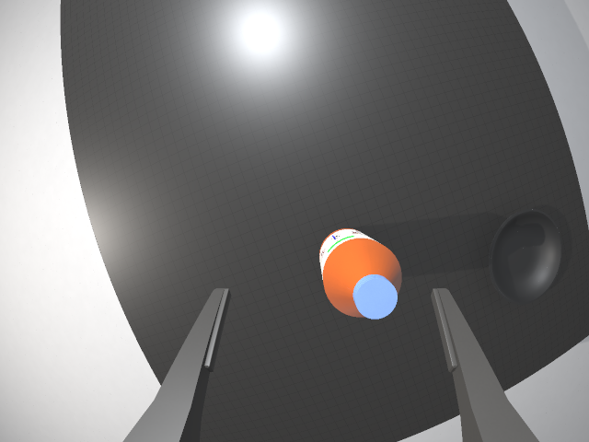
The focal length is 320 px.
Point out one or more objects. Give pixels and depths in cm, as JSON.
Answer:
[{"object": "bottle", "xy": [356, 267], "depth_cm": 24.6}]

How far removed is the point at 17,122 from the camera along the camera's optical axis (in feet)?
4.33

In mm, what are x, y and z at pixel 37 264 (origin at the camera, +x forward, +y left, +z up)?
(1352, 1381, -227)

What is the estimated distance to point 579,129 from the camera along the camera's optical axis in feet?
3.84

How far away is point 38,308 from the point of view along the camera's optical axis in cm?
136.8

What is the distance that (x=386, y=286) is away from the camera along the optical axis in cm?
21.4

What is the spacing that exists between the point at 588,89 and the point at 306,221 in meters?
1.89

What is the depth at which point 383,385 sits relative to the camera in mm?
414

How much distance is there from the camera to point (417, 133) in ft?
1.29

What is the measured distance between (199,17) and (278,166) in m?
0.26

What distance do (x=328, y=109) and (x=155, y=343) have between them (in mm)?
407

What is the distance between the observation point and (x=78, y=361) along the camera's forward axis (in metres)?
1.37

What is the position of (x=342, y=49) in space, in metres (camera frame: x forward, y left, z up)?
(0.391, -0.060, 0.231)

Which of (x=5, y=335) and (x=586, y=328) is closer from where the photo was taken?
(x=586, y=328)

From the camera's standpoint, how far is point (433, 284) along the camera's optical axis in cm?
40.2

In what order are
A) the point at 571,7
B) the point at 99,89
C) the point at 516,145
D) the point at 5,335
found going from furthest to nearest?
the point at 5,335, the point at 571,7, the point at 99,89, the point at 516,145

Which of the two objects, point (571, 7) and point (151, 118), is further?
point (571, 7)

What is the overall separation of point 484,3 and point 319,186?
1.333ft
